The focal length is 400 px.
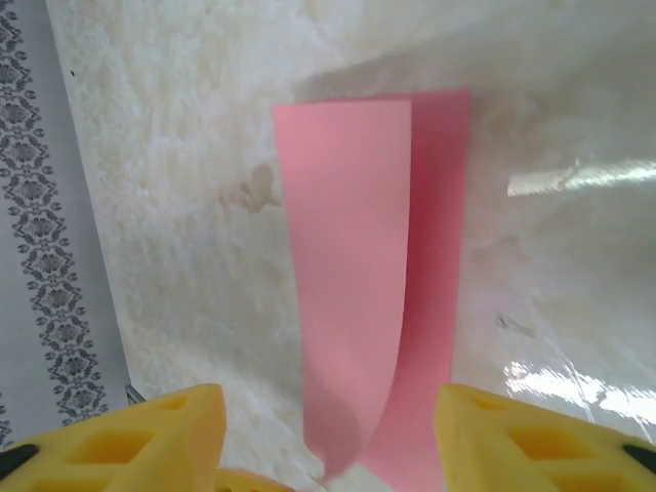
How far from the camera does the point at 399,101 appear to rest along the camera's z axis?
155 mm

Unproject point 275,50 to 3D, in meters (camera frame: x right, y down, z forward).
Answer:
(-0.027, -0.103, 0.207)

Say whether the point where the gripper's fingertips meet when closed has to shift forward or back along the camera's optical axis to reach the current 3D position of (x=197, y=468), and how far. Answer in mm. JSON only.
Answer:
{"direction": "back", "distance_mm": 18}

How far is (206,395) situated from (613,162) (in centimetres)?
11.8

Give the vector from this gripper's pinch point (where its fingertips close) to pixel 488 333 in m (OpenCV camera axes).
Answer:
(0.057, -0.005, 0.053)

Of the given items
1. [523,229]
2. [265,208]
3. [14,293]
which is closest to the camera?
[523,229]

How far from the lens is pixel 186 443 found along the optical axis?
0.070 meters

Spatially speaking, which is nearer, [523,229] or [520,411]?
[520,411]

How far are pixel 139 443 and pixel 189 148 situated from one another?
275 mm

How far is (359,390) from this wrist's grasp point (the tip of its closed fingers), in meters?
0.121

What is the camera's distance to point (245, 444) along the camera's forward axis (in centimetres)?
33.9

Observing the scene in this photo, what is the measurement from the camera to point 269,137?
8.90 inches

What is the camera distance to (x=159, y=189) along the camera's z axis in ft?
1.234

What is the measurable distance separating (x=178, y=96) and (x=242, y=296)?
0.160 metres

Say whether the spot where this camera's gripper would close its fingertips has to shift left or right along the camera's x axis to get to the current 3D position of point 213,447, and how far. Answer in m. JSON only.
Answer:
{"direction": "left", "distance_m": 0.025}

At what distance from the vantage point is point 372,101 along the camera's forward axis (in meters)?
0.164

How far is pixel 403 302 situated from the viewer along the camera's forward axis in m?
0.174

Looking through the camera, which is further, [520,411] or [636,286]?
[636,286]

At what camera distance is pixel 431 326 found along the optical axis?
0.542ft

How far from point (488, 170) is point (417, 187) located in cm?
2.9

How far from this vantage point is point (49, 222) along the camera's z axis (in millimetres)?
630

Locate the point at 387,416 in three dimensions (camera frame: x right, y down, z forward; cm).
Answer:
(2.9, 8.1, 19.6)

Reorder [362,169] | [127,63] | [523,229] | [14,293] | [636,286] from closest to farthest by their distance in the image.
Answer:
1. [636,286]
2. [523,229]
3. [362,169]
4. [127,63]
5. [14,293]

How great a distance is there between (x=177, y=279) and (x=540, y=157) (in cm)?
34.2

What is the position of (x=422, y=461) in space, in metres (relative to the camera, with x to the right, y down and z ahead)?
(0.043, 0.097, 0.183)

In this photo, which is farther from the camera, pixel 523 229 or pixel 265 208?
pixel 265 208

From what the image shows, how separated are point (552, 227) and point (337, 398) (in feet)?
0.491
